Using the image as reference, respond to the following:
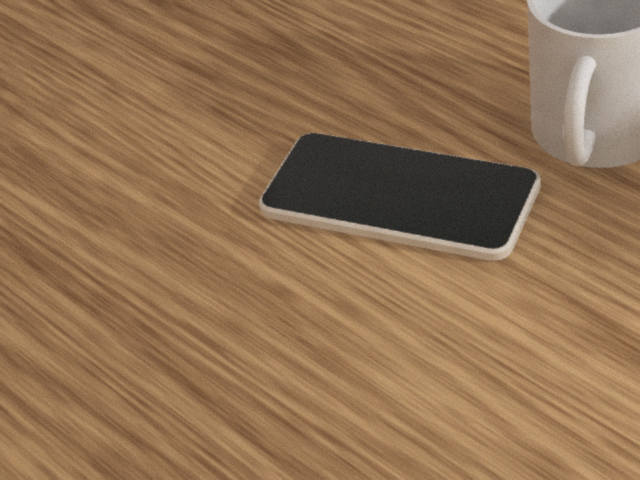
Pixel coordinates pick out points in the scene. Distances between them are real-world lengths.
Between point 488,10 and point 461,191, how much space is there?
181mm

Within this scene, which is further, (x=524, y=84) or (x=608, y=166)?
(x=524, y=84)

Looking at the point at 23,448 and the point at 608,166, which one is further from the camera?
the point at 608,166

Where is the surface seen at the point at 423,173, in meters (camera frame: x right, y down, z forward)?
(0.056, -0.036, 0.803)

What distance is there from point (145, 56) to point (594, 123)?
30.2 centimetres

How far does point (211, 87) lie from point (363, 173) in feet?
0.457

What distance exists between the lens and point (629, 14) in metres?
0.814

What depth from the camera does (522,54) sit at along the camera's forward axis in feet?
2.903

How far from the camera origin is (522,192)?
0.782 metres

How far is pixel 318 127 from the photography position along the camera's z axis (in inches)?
33.76

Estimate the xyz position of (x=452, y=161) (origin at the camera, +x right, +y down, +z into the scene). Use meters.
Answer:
(0.073, -0.043, 0.807)

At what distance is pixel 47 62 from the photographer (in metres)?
0.941

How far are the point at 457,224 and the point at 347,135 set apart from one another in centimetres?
11.0

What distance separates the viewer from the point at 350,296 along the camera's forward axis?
752mm

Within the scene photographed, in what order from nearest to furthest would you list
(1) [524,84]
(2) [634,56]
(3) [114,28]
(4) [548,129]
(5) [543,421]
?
(5) [543,421] < (2) [634,56] < (4) [548,129] < (1) [524,84] < (3) [114,28]

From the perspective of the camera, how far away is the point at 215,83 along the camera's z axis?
0.902 metres

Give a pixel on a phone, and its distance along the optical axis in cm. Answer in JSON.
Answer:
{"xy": [402, 195], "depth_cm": 79.2}

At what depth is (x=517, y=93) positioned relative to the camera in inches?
33.77
